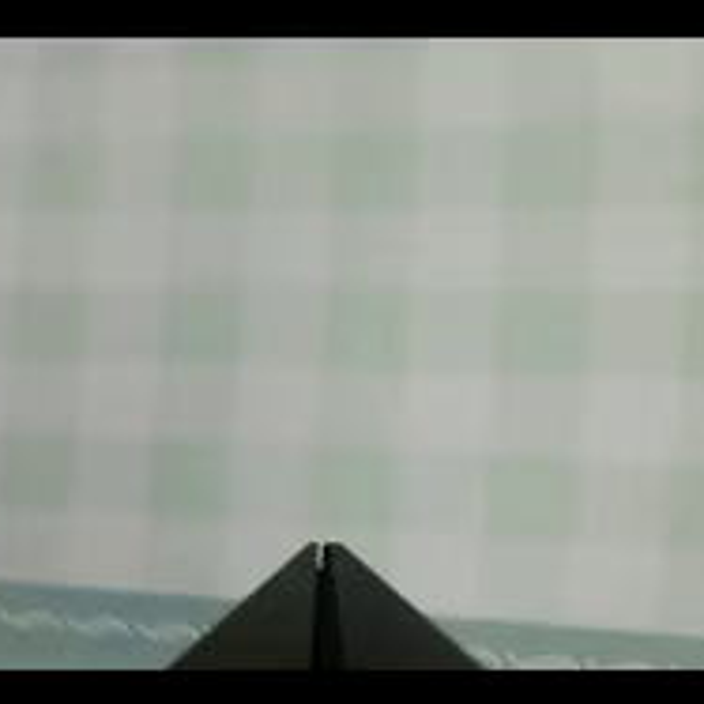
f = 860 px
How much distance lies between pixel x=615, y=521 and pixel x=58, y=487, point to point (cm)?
The 3D distance between pixel x=615, y=521 and pixel x=58, y=487 comes to 26.9 centimeters.

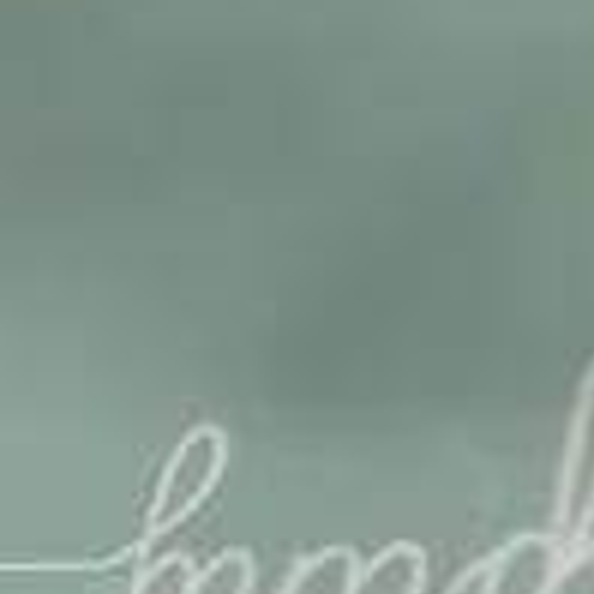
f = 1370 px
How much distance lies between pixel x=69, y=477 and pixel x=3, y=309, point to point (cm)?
The 3D distance between pixel x=69, y=477 and pixel x=3, y=309 comes to 3.3 centimeters.

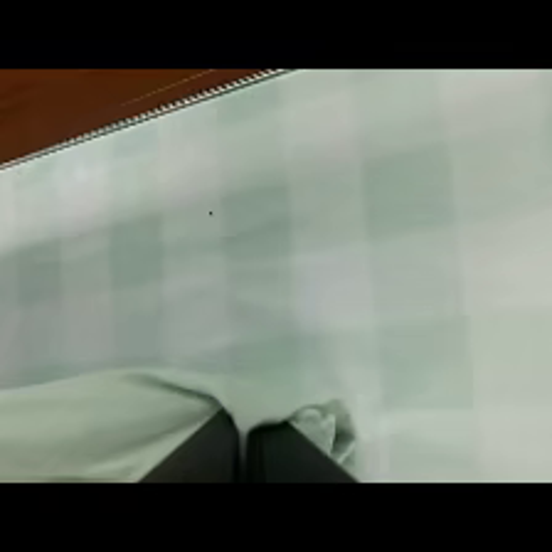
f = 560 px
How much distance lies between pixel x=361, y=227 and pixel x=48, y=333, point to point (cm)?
The 3D distance between pixel x=361, y=227 and pixel x=48, y=333 comes to 21.3 centimeters.

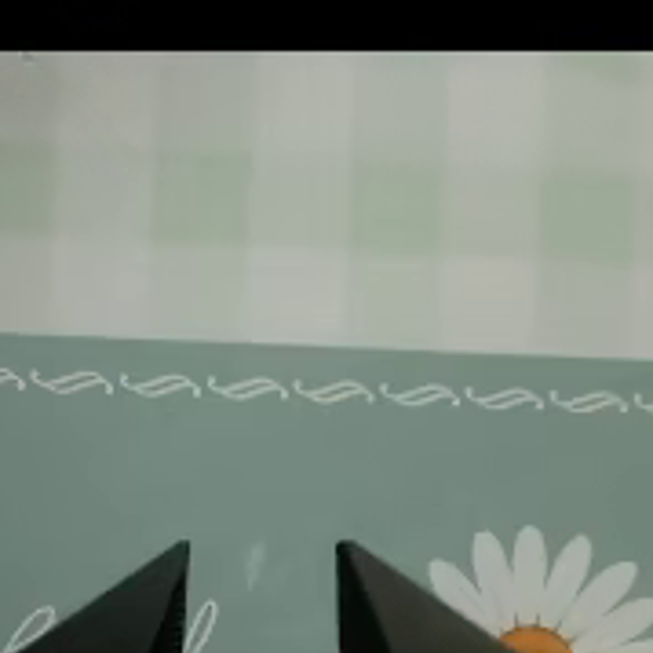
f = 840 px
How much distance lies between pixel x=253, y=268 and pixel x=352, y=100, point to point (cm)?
The 3D distance between pixel x=253, y=268 and pixel x=352, y=100 comes to 8.3 centimeters.

